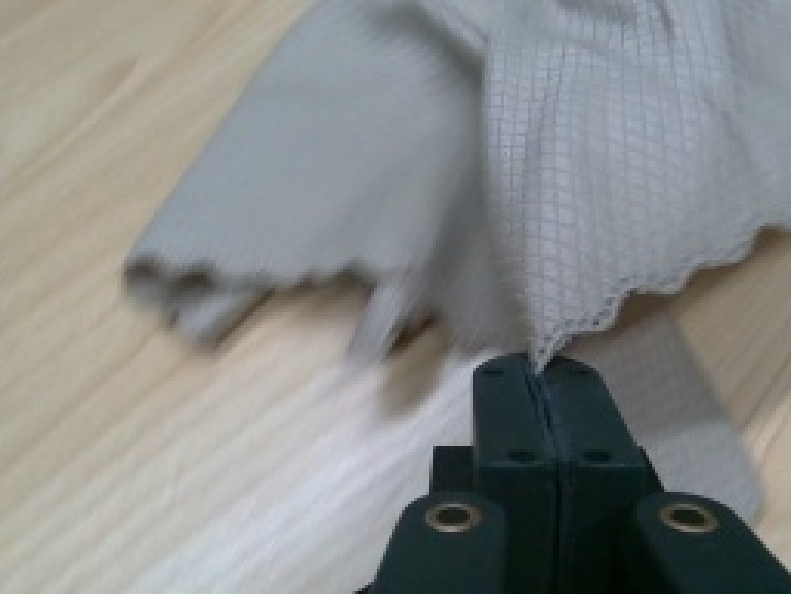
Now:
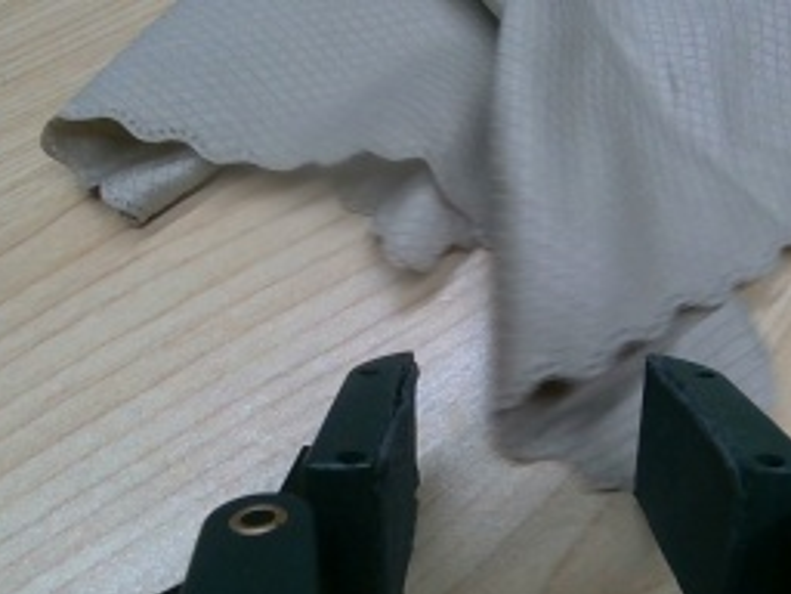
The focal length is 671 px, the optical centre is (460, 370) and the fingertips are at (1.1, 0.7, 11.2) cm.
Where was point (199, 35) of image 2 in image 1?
[229, 170]
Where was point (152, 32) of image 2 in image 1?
[193, 172]
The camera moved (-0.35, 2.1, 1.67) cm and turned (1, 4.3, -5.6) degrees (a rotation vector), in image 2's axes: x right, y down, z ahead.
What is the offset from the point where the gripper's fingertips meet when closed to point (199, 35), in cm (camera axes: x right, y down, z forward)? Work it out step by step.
Match in image 1: (229, 170)
Lens distortion: small
With the camera's turn undone = (229, 170) rotated by (-1, -4.3, 5.6) degrees = (193, 153)
Disparity in y = 153 − 35 = 118 px
Pixels from centre = 153 − 370 = -217 px
Depth = (focal length × move down − pixels from centre × move ahead) / disparity = (671 × 2.1 − (-217) × 1.67) / 118 = (1409.1 − (-362.39)) / 118 = 1771.49 / 118 = 15.0 cm
Right of the camera = (x − centre x) × depth / focal length = (199 − 460) × 15.0 / 671 = -5.8 cm
Down from the camera = (y − centre y) × depth / focal length = (35 − 370) × 15.0 / 671 = -7.5 cm
Offset = (right, down, depth) − fingertips = (-5.8, -7.5, 15.0) − (1.1, 0.7, 11.2) = (-6.9, -8.2, 3.8) cm
Between the fingers? no
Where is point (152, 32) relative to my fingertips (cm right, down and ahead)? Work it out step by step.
Match in image 1: (193, 172)
Lens distortion: small
With the camera's turn undone = (193, 172) rotated by (-1, -4.3, 5.6) degrees = (155, 150)
Disparity in y = 150 − 32 = 118 px
Pixels from centre = 150 − 370 = -220 px
Depth = (focal length × move down − pixels from centre × move ahead) / disparity = (671 × 2.1 − (-220) × 1.67) / 118 = (1409.1 − (-367.4)) / 118 = 1776.5 / 118 = 15.1 cm
Right of the camera = (x − centre x) × depth / focal length = (152 − 460) × 15.1 / 671 = -6.9 cm
Down from the camera = (y − centre y) × depth / focal length = (32 − 370) × 15.1 / 671 = -7.6 cm
Offset = (right, down, depth) − fingertips = (-6.9, -7.6, 15.1) − (1.1, 0.7, 11.2) = (-8.0, -8.3, 3.9) cm
Between the fingers? no
